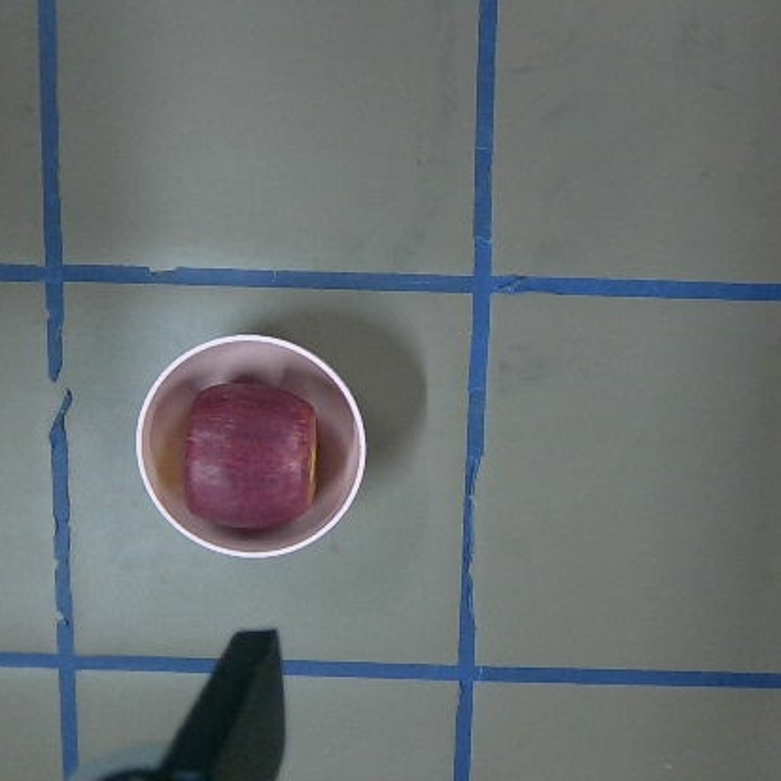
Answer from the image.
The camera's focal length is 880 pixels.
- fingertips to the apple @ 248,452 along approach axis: 12 inches.
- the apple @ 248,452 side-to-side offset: 5 inches to the left.
